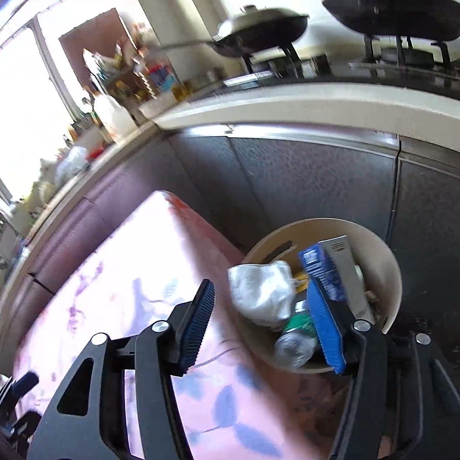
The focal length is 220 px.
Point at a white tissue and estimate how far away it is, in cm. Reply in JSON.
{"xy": [263, 291], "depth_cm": 27.8}
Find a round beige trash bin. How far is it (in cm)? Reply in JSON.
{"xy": [375, 257], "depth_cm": 27.0}
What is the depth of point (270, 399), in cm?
15.3
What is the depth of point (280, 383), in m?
0.180
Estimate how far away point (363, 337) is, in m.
0.066
